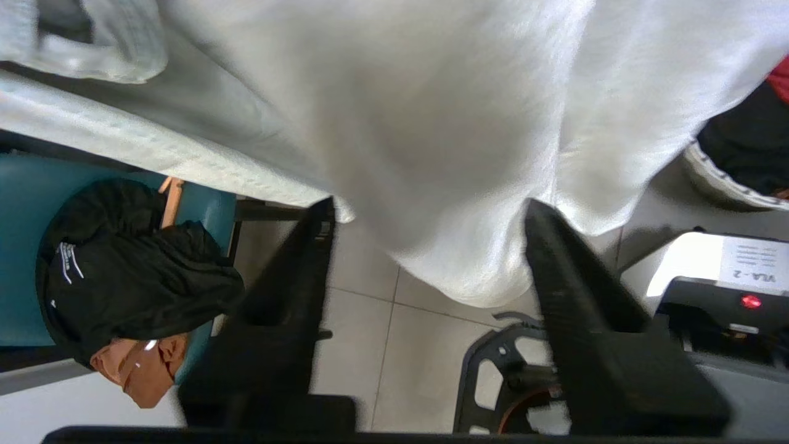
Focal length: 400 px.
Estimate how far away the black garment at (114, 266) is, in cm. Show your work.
Physical size ≈ 33.5 cm
Edges: (38, 294), (207, 233)
Size in the image = √((207 - 38)² + (294 - 233)²) = 180 px
Distance from the camera = focal length × physical size / size in the image = 400 × 33.5 / 180 = 74.4 cm
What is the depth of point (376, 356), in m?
1.219
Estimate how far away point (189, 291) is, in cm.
72.6
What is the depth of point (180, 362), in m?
0.732
